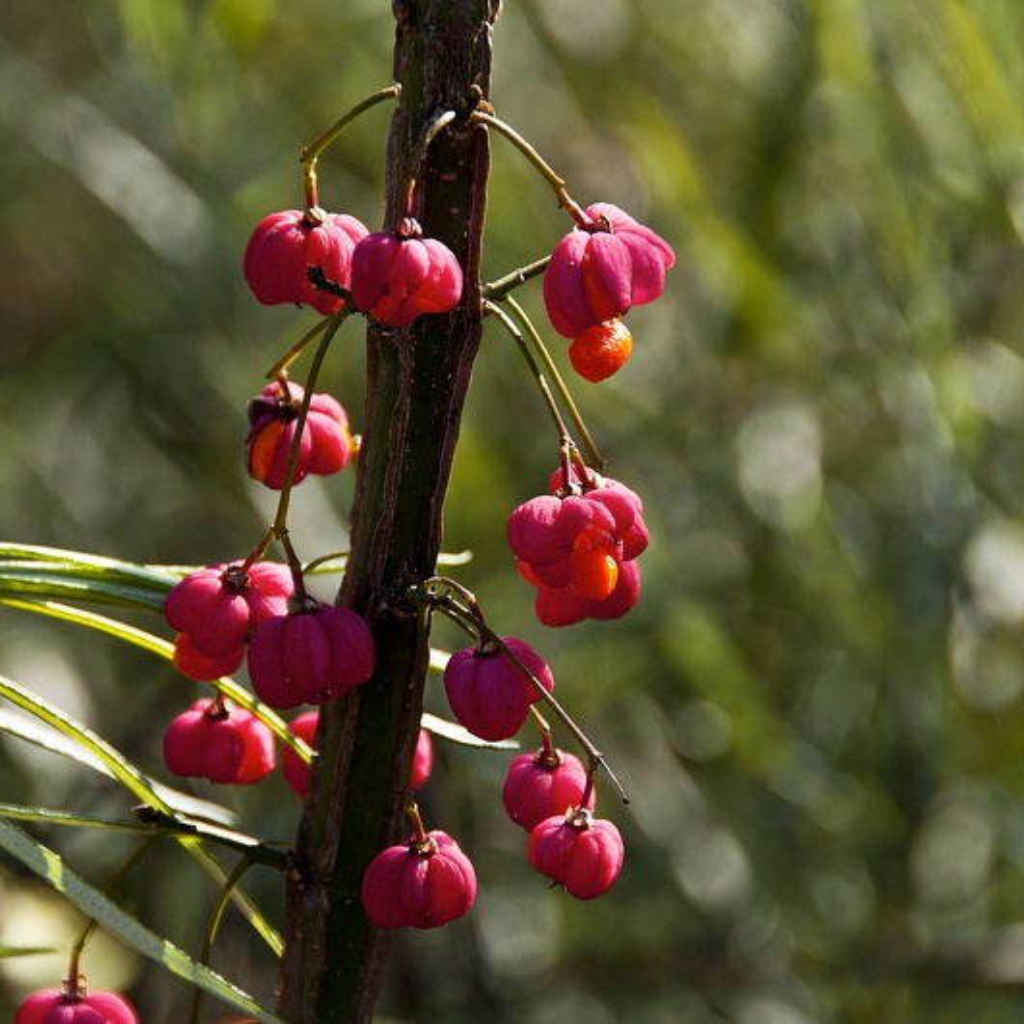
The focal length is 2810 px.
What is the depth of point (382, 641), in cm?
26.9
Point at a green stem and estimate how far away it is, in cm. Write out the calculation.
Pixel: (538, 685)
Endpoints: (452, 598), (627, 801)
Span in pixels = sqrt((627 - 452)^2 + (801 - 598)^2) = 268 px
Actual span ≈ 2.5 cm
Depth = focal length * actual span / span in pixels = 2810 * 2.5 / 268 = 26.2 cm
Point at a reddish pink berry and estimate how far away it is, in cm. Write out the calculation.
Pixel: (311, 729)
Endpoints: (288, 753), (431, 762)
Span in pixels = sqrt((431 - 288)^2 + (762 - 753)^2) = 143 px
Actual span ≈ 1.5 cm
Depth = focal length * actual span / span in pixels = 2810 * 1.5 / 143 = 29.5 cm
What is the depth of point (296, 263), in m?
0.270
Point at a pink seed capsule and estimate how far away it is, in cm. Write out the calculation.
Pixel: (226, 606)
Endpoints: (176, 629), (290, 573)
Span in pixels = sqrt((290 - 176)^2 + (629 - 573)^2) = 127 px
Actual span ≈ 1.2 cm
Depth = focal length * actual span / span in pixels = 2810 * 1.2 / 127 = 26.6 cm
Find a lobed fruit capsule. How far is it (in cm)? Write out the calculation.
Pixel: (311, 656)
Endpoints: (249, 675), (371, 637)
Span in pixels = sqrt((371 - 249)^2 + (675 - 637)^2) = 128 px
Actual span ≈ 1.2 cm
Depth = focal length * actual span / span in pixels = 2810 * 1.2 / 128 = 26.3 cm
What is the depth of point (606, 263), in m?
0.261
